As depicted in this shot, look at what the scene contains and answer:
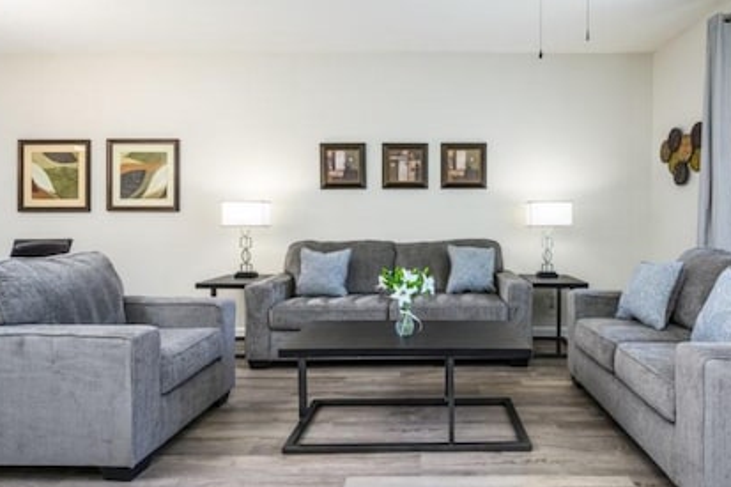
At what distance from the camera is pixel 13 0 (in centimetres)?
394

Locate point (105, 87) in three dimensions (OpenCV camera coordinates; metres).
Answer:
(-2.33, -1.42, 5.20)

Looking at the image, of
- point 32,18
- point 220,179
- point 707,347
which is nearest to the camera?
point 707,347

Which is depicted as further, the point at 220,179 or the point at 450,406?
the point at 220,179

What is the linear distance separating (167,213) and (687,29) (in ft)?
15.4

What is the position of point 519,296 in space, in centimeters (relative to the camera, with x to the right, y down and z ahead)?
(114, 39, 394)

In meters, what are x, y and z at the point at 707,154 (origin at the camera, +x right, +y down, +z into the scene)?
(2.28, -0.59, 3.37)

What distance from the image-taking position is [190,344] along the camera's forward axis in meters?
2.90

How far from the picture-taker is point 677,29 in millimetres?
4006

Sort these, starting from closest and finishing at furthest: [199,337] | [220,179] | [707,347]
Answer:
1. [707,347]
2. [199,337]
3. [220,179]

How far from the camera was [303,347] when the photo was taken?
8.85 feet

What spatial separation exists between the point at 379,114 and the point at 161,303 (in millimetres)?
2538

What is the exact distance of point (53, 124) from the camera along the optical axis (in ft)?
17.4

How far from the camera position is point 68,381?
241 cm

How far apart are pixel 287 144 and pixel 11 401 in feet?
10.1

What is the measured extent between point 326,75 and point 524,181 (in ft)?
6.70

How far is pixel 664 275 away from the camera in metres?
3.02

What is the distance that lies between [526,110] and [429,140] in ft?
3.04

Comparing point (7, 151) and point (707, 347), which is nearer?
point (707, 347)

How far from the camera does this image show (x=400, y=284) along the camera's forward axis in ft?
9.49

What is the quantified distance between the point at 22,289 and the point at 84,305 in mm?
333

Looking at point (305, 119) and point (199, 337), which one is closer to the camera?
point (199, 337)

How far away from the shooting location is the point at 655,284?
302 cm
